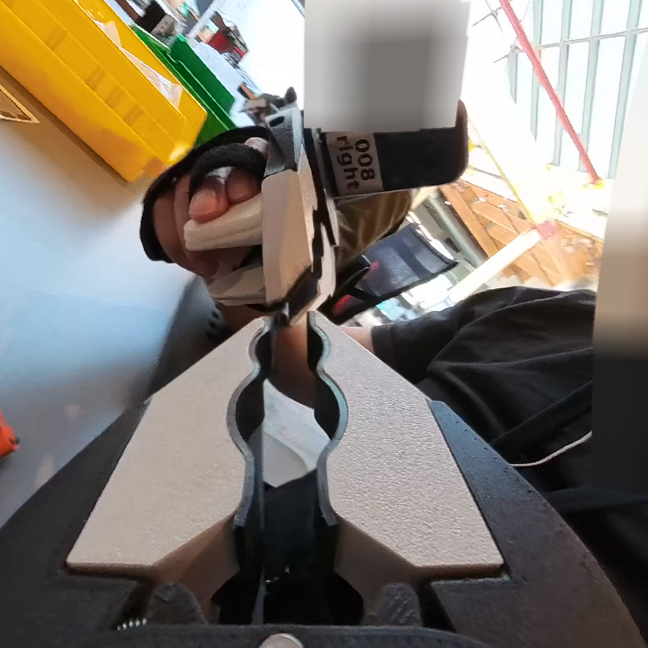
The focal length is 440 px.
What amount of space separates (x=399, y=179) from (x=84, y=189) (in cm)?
31.5

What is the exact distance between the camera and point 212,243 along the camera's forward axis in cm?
19.6

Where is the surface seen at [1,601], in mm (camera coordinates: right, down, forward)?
(-45, 38, 54)

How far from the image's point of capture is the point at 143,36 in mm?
798

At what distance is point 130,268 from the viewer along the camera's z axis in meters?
0.383

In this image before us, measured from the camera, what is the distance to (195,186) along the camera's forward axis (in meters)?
0.210

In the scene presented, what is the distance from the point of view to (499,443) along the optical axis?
29.0 cm

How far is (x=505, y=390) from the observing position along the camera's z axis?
0.327 meters

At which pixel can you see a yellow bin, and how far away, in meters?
(27, 7), 0.430 meters

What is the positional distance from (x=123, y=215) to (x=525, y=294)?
16.25 inches

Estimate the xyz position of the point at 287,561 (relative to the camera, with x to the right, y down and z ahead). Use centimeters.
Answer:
(-2.5, 15.3, 26.8)

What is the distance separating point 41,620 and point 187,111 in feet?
2.337

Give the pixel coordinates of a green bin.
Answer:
(201,75)

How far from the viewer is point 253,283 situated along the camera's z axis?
0.210m

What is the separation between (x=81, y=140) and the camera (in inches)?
19.40
